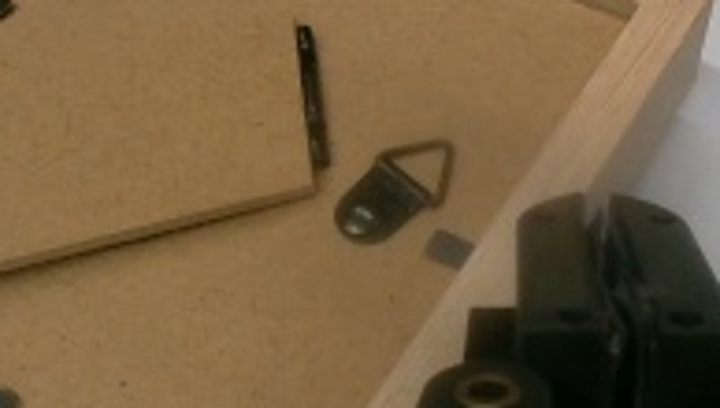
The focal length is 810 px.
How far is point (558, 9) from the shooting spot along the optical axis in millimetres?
129

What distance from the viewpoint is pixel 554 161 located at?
0.317ft

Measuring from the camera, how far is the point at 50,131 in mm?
130

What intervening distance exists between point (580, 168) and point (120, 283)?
65mm

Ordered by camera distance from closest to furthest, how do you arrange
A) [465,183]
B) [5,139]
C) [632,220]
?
[632,220]
[465,183]
[5,139]

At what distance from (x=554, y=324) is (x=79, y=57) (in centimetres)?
9.8

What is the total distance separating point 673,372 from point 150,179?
0.265ft

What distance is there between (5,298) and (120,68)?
0.039m

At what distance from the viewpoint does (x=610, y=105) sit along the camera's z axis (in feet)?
0.355

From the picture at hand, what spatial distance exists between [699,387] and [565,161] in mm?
37

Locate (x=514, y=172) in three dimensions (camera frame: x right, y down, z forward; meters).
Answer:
(0.020, -0.004, 0.103)

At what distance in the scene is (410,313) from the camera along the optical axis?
9.3cm

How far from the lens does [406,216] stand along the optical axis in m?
0.113

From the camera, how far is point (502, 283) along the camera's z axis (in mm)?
92

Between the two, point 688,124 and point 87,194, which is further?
point 688,124

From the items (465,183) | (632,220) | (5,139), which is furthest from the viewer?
(5,139)

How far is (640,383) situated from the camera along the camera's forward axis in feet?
0.227

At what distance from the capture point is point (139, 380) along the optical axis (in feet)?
0.360

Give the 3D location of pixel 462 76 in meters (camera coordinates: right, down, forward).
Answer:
(0.016, -0.020, 0.125)

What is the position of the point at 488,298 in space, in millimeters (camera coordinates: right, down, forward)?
(15, 11, 91)

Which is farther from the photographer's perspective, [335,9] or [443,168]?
[335,9]

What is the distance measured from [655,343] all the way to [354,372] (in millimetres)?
36

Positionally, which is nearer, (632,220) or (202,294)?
(632,220)
